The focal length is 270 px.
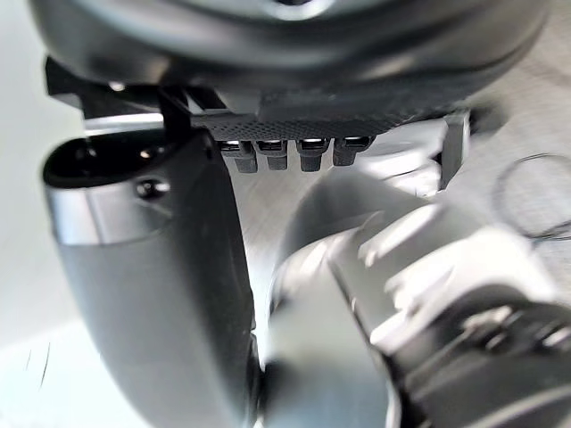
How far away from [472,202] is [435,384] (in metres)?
0.625

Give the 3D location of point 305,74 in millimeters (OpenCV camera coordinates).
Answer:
(3, -25, 48)

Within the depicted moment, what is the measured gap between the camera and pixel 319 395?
96 millimetres

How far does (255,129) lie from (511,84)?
0.701 m

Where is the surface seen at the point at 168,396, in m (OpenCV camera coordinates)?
(-0.028, 0.041, 0.061)

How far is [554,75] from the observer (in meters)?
0.524

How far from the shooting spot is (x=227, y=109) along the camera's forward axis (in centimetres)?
6.3

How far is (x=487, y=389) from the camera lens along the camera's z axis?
2.99 inches

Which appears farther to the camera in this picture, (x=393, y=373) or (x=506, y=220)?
(x=506, y=220)

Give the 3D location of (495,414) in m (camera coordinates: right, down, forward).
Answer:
(0.054, 0.052, 0.070)

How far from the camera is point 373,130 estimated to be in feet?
0.290

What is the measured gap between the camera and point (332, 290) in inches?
4.77

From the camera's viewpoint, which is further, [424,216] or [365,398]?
[424,216]

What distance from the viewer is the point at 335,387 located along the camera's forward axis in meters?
0.095

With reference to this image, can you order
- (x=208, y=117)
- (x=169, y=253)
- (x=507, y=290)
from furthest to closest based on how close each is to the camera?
(x=507, y=290), (x=208, y=117), (x=169, y=253)

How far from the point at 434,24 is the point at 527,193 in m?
0.700

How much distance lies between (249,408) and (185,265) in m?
0.056

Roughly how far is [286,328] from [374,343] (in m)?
0.038

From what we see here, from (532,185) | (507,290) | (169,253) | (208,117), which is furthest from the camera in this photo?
(532,185)

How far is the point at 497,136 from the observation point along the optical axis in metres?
0.566

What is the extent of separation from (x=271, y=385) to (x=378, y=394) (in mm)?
42

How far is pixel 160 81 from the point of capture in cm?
4.8

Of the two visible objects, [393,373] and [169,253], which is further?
[393,373]
